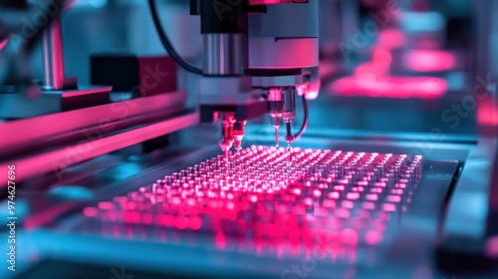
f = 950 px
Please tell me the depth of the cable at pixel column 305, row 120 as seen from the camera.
The estimated depth of the cable at pixel column 305, row 120 from the camera is 841 mm.
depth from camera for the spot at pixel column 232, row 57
The estimated depth of the spot at pixel column 232, row 57 from the camera is 673 mm.
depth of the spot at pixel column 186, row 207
Measured from the camera, the spot at pixel column 186, row 207 is 645 mm away.
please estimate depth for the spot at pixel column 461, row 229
The spot at pixel column 461, row 229 sits 582 mm from the camera.
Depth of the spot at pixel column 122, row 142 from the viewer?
The spot at pixel column 122, row 142 is at a depth of 817 mm.
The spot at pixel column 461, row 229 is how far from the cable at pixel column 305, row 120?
The real-world distance between the cable at pixel column 305, row 120 and the spot at pixel column 461, row 229 is approximately 281 mm.
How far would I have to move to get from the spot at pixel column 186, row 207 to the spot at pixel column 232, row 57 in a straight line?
From the spot at pixel column 186, row 207 to the spot at pixel column 232, row 57 it is 112 mm.
